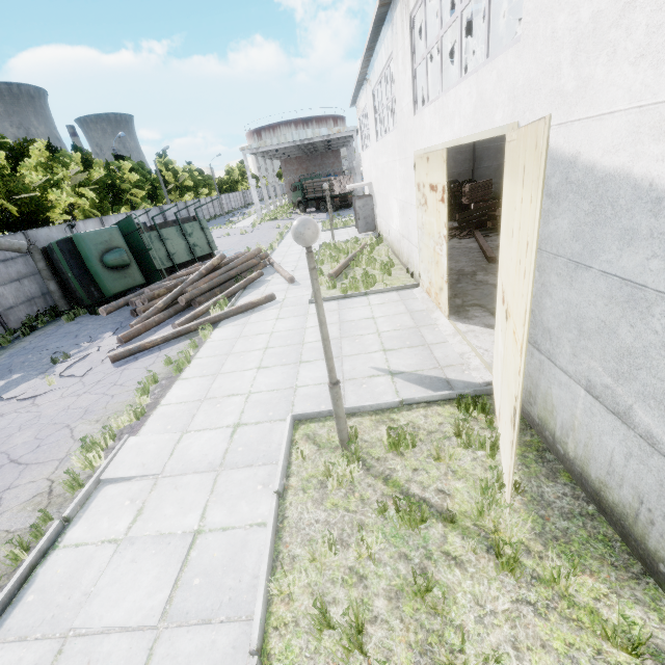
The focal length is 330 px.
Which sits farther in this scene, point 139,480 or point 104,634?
point 139,480

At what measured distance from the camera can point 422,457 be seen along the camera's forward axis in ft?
15.7

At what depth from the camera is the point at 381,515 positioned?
4.09 m

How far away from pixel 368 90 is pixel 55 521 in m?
19.6

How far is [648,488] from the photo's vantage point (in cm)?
301

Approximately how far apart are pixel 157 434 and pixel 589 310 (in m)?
6.83

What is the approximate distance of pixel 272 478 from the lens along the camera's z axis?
16.0 ft

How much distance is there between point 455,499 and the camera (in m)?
4.14

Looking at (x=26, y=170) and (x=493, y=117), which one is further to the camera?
(x=26, y=170)

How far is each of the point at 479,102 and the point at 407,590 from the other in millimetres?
6598

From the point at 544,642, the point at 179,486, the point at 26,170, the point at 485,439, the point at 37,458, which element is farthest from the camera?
the point at 26,170

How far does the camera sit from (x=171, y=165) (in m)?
55.8

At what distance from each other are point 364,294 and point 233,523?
27.2 ft

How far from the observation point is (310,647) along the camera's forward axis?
305cm

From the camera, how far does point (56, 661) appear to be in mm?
3266

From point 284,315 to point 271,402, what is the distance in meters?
4.68

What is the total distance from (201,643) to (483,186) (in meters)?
22.2

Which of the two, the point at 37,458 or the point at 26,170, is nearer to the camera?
the point at 37,458

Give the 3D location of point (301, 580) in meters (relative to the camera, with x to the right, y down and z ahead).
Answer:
(-0.32, 2.60, 3.49)

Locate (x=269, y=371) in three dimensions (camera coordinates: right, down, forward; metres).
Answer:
(-1.46, 0.90, 7.71)

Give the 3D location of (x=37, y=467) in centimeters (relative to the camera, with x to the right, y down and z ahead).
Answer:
(-527, 241, 595)

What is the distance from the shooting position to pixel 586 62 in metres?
3.02

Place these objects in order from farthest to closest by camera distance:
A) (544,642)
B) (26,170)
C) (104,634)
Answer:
(26,170) → (104,634) → (544,642)
